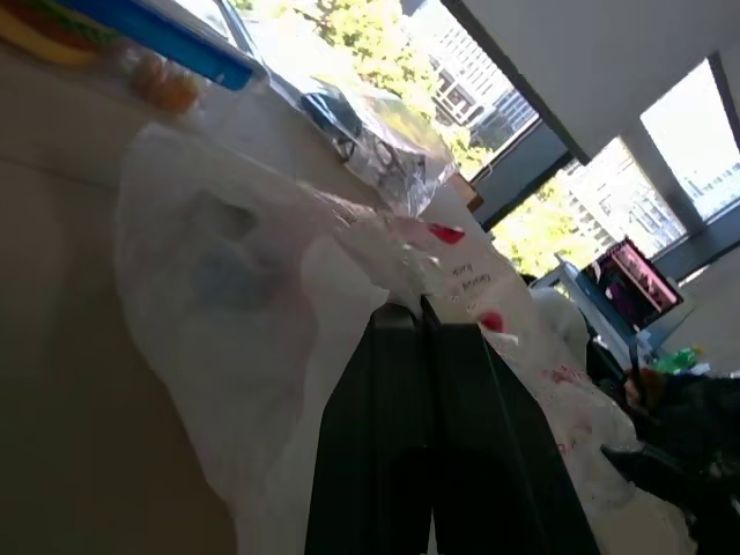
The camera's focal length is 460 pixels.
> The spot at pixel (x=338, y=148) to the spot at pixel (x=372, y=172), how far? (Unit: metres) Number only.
0.05
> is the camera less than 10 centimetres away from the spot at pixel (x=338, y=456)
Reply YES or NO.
YES
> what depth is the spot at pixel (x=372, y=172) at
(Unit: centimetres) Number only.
56
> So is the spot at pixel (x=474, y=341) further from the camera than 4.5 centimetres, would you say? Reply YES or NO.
YES
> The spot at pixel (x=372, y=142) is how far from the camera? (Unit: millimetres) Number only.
583
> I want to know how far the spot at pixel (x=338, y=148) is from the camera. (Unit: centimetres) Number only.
55
